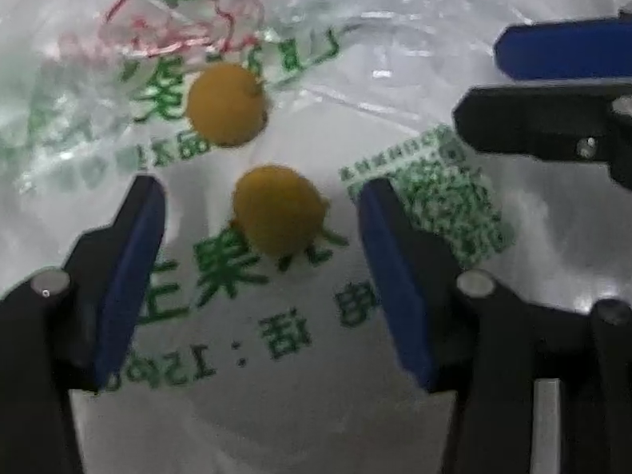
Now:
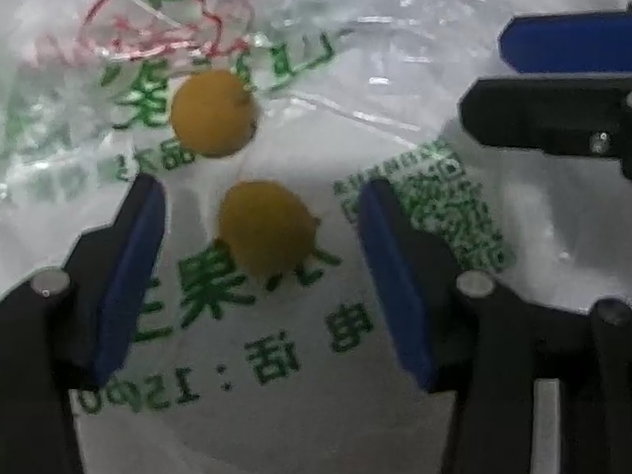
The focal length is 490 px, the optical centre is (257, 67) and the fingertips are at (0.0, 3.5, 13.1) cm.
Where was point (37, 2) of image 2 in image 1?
[59, 3]
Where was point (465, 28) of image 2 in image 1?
[464, 23]
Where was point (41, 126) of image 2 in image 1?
[64, 120]
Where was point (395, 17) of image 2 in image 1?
[397, 13]
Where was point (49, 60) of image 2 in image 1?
[72, 57]
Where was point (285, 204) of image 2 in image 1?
[295, 189]
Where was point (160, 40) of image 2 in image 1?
[175, 37]
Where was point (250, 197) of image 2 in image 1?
[262, 182]
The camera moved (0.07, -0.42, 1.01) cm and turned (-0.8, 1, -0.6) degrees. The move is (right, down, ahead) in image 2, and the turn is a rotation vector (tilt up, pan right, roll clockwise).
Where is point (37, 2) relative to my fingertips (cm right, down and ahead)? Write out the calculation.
Match in image 1: (59, 3)
Lens distortion: too large to triangulate
Depth ~ 14.4 cm
Right of the camera ~ -7.0 cm
Down from the camera ~ -2.1 cm
Offset = (right, down, depth) - fingertips = (-7.0, -2.1, 14.4) - (0.0, 3.5, 13.1) = (-7.0, -5.6, 1.3) cm
Between the fingers? no
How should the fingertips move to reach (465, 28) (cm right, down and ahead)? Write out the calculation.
Match in image 1: (464, 23)
Lens distortion: large, but it has little effect on this depth
Corrected for the turn = (464, 23) rotated by (0.8, -1, 0.6) degrees = (455, 19)
Parallax in x = 455 - 465 = -10 px
Pixels from centre = 455 - 257 = 198 px
Depth = (focal length * move right - pixels from centre * move ahead) / parallax = (490 * 0.07 - 198 * 1.01) / (-10) = (34.3 - 199.98) / (-10) = -165.68 / (-10) = 16.6 cm
Right of the camera ~ 7.5 cm
Down from the camera ~ -1.4 cm
Offset = (right, down, depth) - fingertips = (7.5, -1.4, 16.6) - (0.0, 3.5, 13.1) = (7.5, -4.9, 3.5) cm
Between the fingers? no
